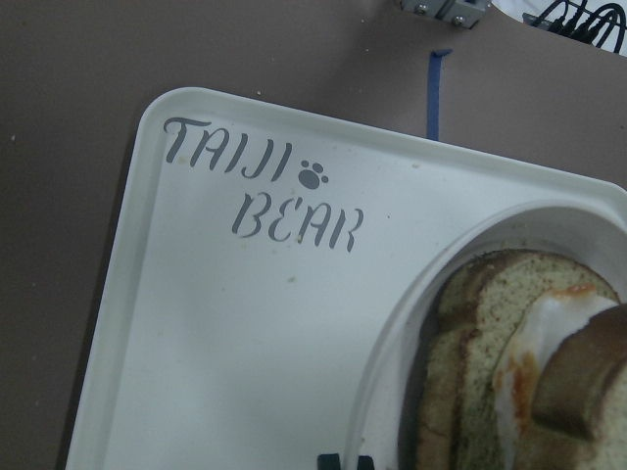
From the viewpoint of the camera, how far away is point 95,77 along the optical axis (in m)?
0.273

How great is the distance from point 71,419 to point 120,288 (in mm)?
69

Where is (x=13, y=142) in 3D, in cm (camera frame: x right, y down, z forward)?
(-16.6, -5.3, 25.1)

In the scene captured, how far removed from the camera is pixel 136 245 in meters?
0.255

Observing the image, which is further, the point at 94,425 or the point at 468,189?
the point at 468,189

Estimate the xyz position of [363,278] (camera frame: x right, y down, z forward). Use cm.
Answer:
(3.2, 2.6, 28.9)

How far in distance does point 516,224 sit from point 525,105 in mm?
229

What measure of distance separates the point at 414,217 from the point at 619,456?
0.199 meters

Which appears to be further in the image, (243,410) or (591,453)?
(243,410)

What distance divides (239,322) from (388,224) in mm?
117

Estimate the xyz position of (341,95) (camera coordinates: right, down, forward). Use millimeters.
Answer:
(19, -100, 320)

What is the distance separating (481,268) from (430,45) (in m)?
0.247

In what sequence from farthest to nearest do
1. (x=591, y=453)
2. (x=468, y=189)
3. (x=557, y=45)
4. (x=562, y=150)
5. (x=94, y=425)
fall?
(x=557, y=45), (x=562, y=150), (x=468, y=189), (x=94, y=425), (x=591, y=453)

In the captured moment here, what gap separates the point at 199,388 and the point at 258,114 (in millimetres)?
170

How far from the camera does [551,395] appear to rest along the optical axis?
140 millimetres

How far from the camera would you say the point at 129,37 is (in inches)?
11.25

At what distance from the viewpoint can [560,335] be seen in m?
0.150

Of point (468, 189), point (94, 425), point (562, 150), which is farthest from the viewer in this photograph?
point (562, 150)

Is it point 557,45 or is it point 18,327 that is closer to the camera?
point 18,327

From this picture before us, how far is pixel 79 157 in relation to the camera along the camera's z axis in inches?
10.21

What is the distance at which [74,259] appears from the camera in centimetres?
24.5

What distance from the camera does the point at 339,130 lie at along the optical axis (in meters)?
0.307

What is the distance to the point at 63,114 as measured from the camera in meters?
0.263
